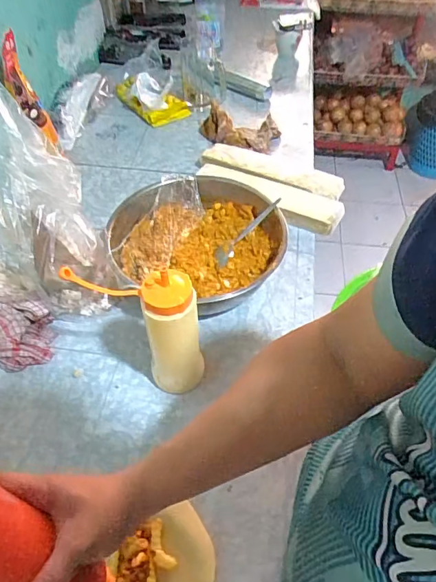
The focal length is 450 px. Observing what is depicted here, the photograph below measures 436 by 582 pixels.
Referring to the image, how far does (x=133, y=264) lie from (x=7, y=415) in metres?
0.28

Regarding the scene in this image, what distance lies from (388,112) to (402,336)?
205.1 cm

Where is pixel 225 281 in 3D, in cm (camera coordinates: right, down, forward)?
(1.2, -1.5, 72.2)

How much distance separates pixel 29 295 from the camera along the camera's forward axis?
0.70 meters

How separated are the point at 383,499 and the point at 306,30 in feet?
4.36

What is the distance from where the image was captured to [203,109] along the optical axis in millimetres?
1135

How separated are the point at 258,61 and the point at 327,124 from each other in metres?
0.79

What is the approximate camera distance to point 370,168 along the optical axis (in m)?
2.24

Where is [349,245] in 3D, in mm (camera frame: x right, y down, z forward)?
(587, -201, 1996)

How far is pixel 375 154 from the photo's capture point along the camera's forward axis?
2204 millimetres

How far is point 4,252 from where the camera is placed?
2.401 feet

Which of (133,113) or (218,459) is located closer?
(218,459)

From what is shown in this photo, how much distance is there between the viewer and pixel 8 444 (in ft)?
1.96

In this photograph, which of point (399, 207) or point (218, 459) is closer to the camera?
point (218, 459)

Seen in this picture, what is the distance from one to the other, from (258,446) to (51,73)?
102.8 centimetres

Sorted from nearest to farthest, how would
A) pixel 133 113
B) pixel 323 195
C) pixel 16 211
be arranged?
pixel 16 211 → pixel 323 195 → pixel 133 113

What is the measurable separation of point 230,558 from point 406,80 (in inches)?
81.63

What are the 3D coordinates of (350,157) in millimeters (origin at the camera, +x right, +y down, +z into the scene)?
(653, -656, 2209)

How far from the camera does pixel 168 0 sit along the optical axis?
5.059 ft

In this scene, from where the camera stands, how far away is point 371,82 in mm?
1952

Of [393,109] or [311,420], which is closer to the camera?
[311,420]

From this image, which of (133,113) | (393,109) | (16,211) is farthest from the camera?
(393,109)

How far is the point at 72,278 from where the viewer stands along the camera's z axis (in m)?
0.52
